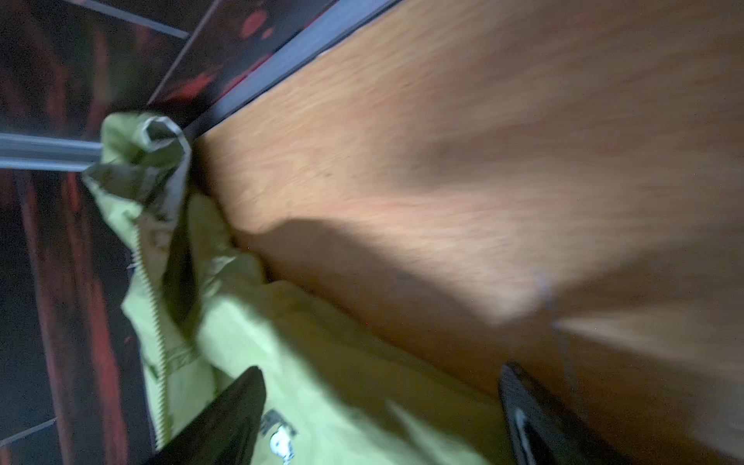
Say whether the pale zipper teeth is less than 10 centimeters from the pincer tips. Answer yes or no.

yes

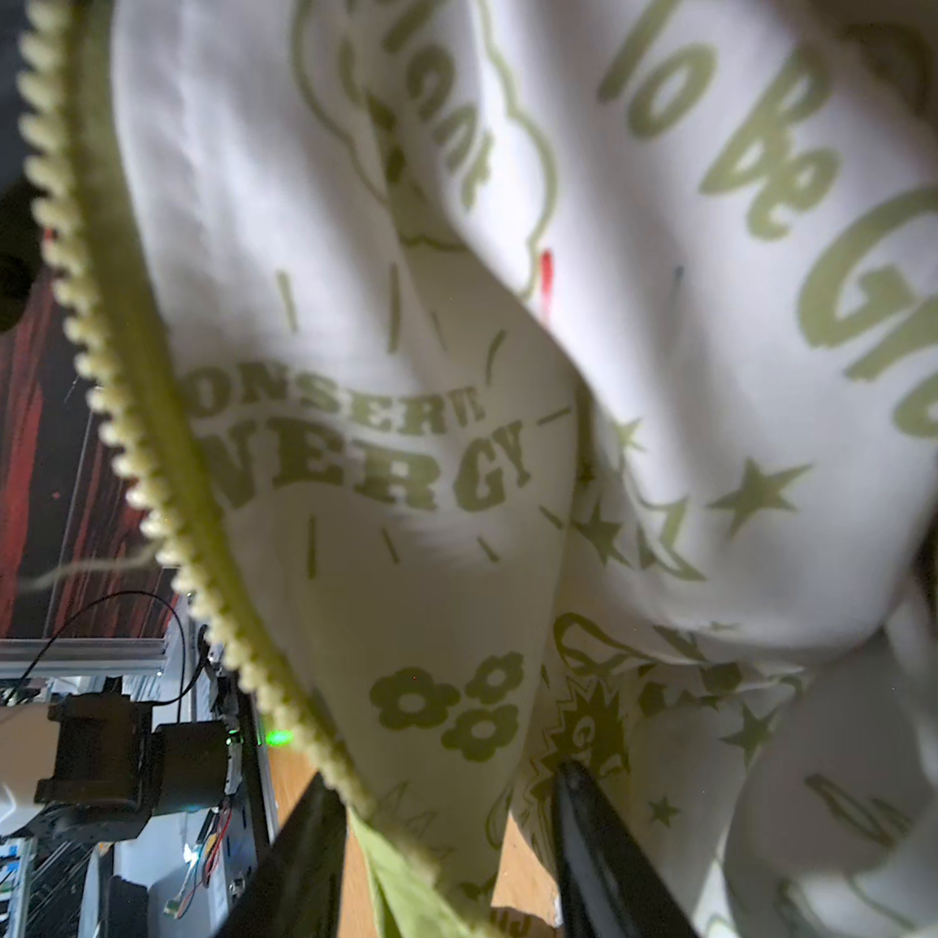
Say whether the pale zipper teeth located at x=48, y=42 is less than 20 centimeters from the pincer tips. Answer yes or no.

yes

